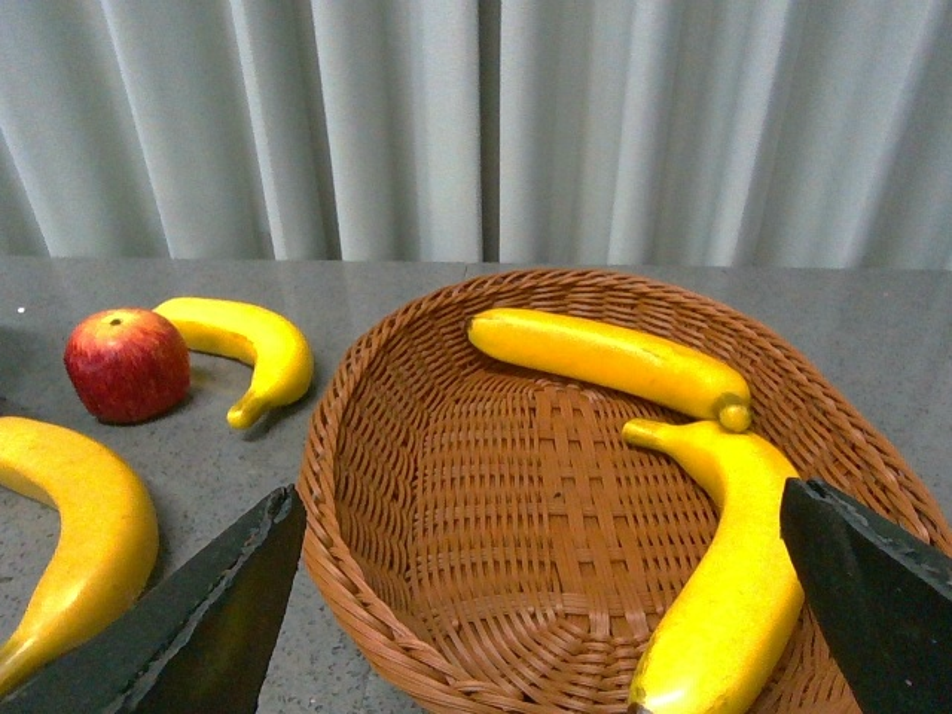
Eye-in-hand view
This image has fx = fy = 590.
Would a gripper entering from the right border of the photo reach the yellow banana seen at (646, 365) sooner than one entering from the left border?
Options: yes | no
yes
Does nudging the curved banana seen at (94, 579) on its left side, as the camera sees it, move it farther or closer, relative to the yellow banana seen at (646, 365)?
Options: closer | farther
closer
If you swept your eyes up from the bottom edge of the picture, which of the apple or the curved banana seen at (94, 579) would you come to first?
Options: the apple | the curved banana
the curved banana
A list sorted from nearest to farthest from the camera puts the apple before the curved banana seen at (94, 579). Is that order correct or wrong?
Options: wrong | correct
wrong
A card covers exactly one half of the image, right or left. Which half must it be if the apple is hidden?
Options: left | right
left
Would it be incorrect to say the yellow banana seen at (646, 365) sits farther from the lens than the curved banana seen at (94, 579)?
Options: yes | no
no
